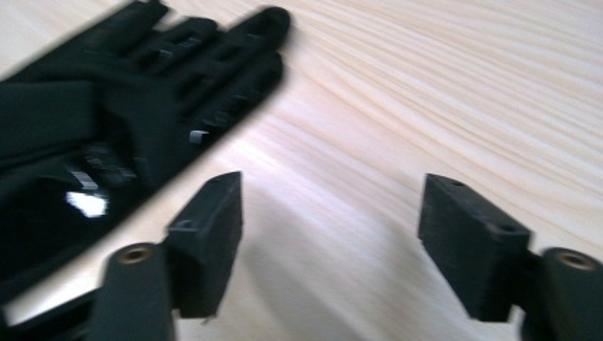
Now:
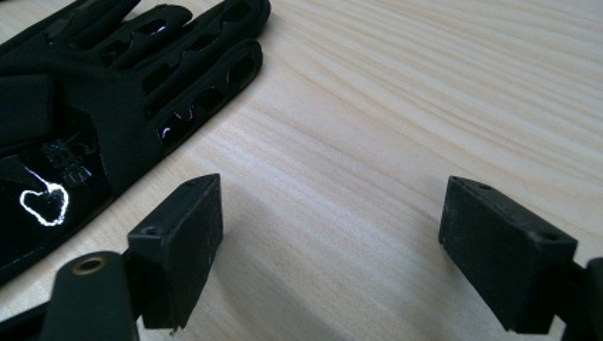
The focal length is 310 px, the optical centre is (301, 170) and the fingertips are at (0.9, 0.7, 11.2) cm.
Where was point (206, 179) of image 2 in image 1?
[229, 176]
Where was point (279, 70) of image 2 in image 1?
[302, 82]
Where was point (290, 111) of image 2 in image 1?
[313, 121]
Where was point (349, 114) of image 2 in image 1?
[366, 125]
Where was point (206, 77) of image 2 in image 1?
[232, 86]
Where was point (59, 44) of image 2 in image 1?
[100, 53]
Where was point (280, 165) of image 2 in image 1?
[303, 171]
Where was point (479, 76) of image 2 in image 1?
[486, 91]
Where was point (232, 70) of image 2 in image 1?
[256, 80]
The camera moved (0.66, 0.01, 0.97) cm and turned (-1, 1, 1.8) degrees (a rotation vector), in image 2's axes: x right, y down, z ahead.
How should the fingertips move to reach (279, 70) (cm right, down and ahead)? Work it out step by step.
Same point in image 1: (302, 82)
Lens distortion: small
Without the rotation = (302, 82) rotated by (1, -1, -1.8) degrees = (294, 76)
Parallax in x = 294 − 279 = 15 px
Pixels from centre = 294 − 301 = -7 px
Depth = (focal length × move right − pixels from centre × move ahead) ÷ parallax = (310 × 0.66 − (-7) × 0.97) ÷ 15 = (204.6 − (-6.79)) ÷ 15 = 211.39 ÷ 15 = 14.1 cm
Right of the camera = (x − centre x) × depth ÷ focal length = (279 − 301) × 14.1 ÷ 310 = -1.0 cm
Down from the camera = (y − centre y) × depth ÷ focal length = (70 − 170) × 14.1 ÷ 310 = -4.5 cm
From the fingertips = (right, down, depth) − fingertips = (-1.0, -4.5, 14.1) − (0.9, 0.7, 11.2) = (-1.9, -5.2, 2.9) cm
Would the fingertips close on that exact spot? no
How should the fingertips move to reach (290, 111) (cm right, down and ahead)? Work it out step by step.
Same point in image 1: (313, 121)
Lens distortion: small
Without the rotation = (313, 121) rotated by (1, -1, -1.8) degrees = (306, 115)
Parallax in x = 306 − 290 = 16 px
Pixels from centre = 306 − 301 = 5 px
Depth = (focal length × move right − pixels from centre × move ahead) ÷ parallax = (310 × 0.66 − 5 × 0.97) ÷ 16 = (204.6 − 4.85) ÷ 16 = 199.75 ÷ 16 = 12.5 cm
Right of the camera = (x − centre x) × depth ÷ focal length = (290 − 301) × 12.5 ÷ 310 = -0.4 cm
Down from the camera = (y − centre y) × depth ÷ focal length = (111 − 170) × 12.5 ÷ 310 = -2.4 cm
From the fingertips = (right, down, depth) − fingertips = (-0.4, -2.4, 12.5) − (0.9, 0.7, 11.2) = (-1.3, -3.1, 1.3) cm
Would the fingertips close on that exact spot? no
